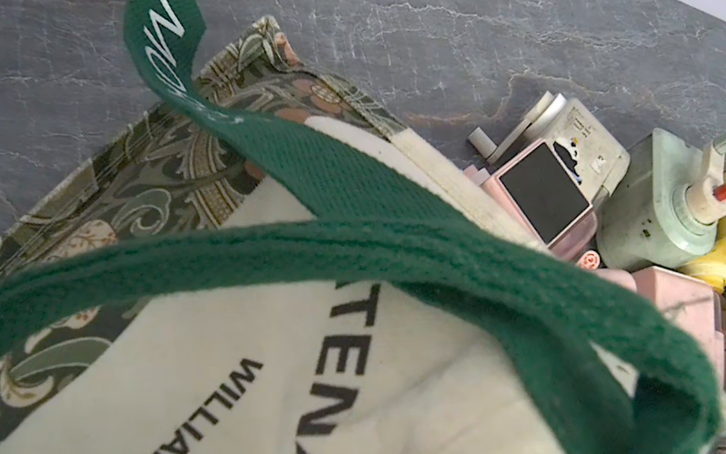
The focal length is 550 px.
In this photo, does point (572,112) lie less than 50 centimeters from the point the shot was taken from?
yes

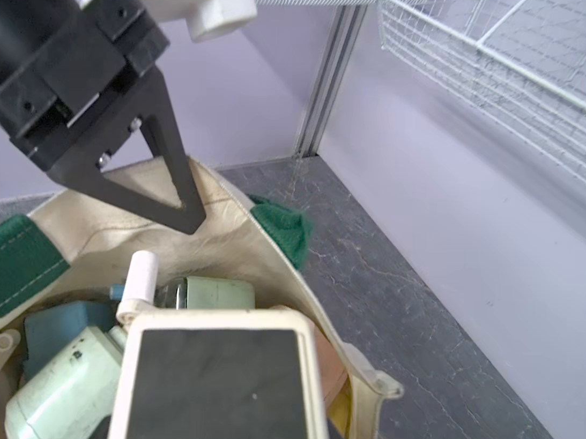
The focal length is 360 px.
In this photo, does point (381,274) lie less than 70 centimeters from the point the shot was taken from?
yes

